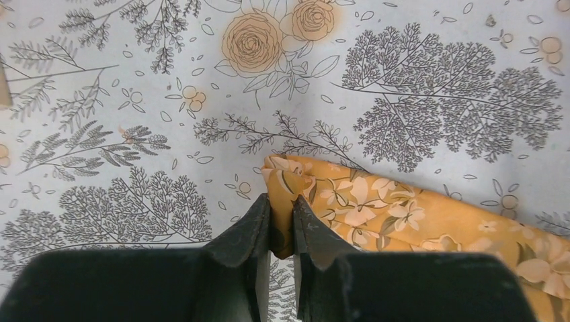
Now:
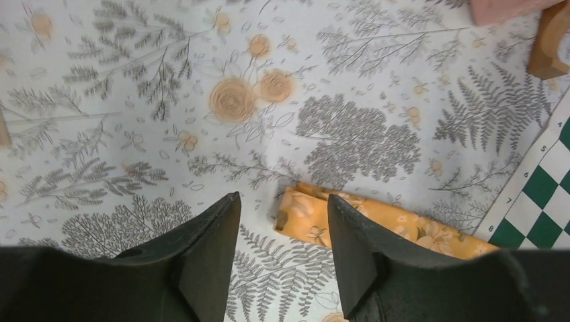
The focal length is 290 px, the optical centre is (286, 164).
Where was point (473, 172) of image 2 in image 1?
out of view
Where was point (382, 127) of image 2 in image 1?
[486, 73]
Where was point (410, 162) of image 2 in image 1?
[539, 130]
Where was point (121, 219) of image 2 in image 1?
[118, 196]
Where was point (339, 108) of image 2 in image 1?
[412, 46]
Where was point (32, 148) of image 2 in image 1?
[31, 110]
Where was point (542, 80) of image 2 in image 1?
out of view
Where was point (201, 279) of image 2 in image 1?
on the gripper
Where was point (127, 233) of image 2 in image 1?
[124, 213]
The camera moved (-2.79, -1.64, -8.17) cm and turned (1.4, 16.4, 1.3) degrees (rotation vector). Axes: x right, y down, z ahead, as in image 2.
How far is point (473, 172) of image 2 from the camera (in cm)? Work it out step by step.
In image 1: out of view, so can't triangulate
Estimated depth ≈ 30.5 cm
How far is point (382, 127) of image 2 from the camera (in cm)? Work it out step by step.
In image 1: (486, 73)
Lens distortion: small
Without the rotation = (486, 73) rotated by (-1.4, -16.4, -1.3) degrees = (379, 89)
Disparity in y = 89 - 127 = -38 px
Pixels from centre = 89 - 164 = -75 px
Depth = (focal length · move down - pixels from centre · move ahead) / disparity = (290 · (-1.64) - (-75) · (-8.17)) / (-38) = (-475.6 - 612.75) / (-38) = -1088.35 / (-38) = 28.6 cm
